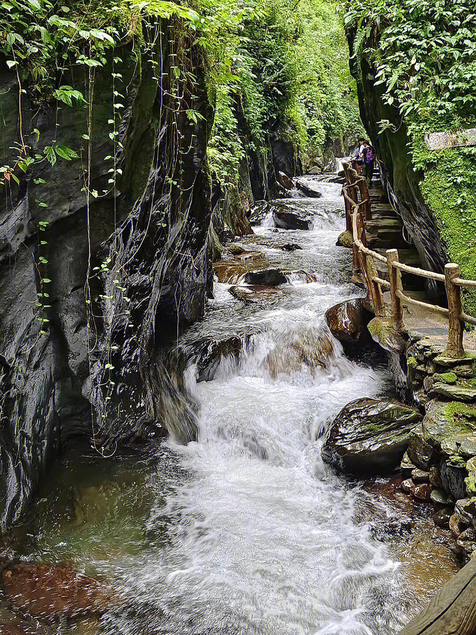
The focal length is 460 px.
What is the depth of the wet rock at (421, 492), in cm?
546.1
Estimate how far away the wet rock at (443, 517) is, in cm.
502.3
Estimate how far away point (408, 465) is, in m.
5.832
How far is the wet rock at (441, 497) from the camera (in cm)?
514.1
